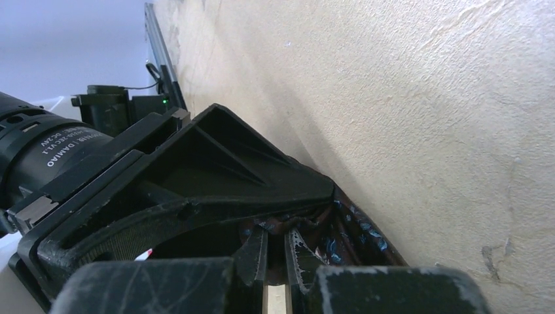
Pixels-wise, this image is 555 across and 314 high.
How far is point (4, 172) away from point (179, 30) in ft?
1.263

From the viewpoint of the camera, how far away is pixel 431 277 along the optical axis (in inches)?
1.28

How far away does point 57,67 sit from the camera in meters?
0.654

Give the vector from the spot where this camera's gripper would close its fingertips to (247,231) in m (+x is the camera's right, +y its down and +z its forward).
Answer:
(-0.016, 0.001, 0.004)

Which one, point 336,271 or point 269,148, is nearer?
point 336,271

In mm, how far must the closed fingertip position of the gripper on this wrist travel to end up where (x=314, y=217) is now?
21

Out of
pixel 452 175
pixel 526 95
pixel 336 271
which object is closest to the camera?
pixel 336 271

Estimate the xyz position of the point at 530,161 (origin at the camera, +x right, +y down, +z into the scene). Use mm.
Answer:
(73, 0, 83)

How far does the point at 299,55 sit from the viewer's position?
0.575ft

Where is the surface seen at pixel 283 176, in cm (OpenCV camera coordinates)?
(0.1, 0.8, 15.3)

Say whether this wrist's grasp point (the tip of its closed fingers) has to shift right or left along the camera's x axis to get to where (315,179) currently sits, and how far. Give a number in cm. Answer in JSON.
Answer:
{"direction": "right", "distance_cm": 2.1}

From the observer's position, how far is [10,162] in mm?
121

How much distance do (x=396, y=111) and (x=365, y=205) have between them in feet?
0.164

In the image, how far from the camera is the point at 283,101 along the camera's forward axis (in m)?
0.198

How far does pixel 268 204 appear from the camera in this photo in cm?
13.4

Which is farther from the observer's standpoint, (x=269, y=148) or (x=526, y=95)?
(x=269, y=148)

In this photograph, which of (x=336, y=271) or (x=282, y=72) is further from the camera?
(x=282, y=72)

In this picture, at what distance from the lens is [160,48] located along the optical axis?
0.585 metres

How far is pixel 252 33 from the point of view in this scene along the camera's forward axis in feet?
0.740

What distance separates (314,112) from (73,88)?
2.580ft

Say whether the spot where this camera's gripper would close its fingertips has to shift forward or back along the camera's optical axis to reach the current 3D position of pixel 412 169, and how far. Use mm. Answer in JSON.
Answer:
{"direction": "back", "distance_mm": 29}

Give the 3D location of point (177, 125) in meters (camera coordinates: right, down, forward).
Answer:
(-0.055, -0.018, 0.147)

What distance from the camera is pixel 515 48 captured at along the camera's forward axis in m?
0.082

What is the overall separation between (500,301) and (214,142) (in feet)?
0.409

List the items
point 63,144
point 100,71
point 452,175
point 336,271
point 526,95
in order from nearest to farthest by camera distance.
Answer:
point 336,271, point 526,95, point 452,175, point 63,144, point 100,71

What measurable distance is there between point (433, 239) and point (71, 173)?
0.145 meters

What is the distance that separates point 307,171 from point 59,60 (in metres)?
0.757
